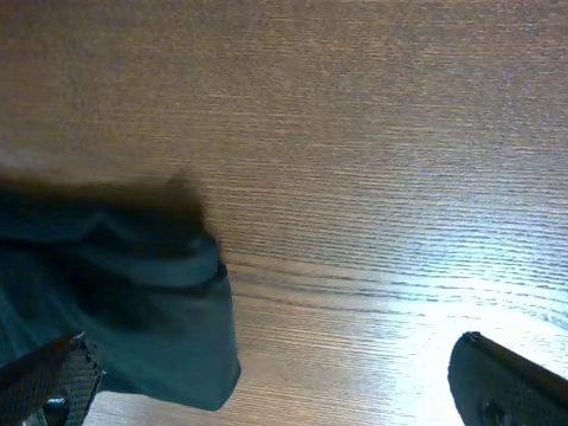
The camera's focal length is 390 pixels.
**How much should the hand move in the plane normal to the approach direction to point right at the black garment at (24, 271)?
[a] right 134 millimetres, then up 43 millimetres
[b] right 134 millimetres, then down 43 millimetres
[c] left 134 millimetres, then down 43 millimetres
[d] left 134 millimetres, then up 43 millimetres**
c

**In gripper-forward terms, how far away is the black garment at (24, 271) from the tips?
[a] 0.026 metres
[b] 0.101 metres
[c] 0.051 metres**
b

